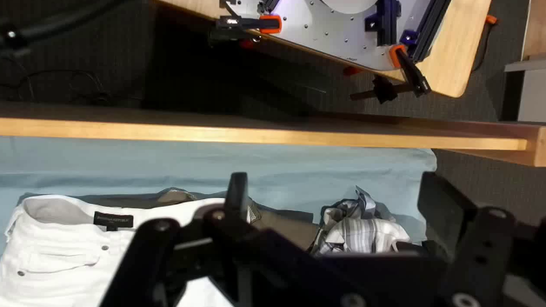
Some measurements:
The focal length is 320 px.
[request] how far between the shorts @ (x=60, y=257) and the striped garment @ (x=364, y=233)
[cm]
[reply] 48.1
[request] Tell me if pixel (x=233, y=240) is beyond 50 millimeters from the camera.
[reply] Yes.
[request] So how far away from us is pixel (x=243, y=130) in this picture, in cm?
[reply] 38.2
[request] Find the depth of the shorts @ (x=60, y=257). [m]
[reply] 0.472
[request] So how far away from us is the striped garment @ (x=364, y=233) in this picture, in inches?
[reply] 22.0
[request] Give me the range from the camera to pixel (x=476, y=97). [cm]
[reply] 163.2
